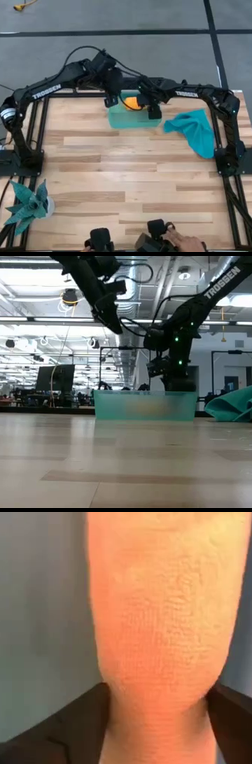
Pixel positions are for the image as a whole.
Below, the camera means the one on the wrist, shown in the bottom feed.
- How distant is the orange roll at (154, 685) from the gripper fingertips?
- 19 mm.
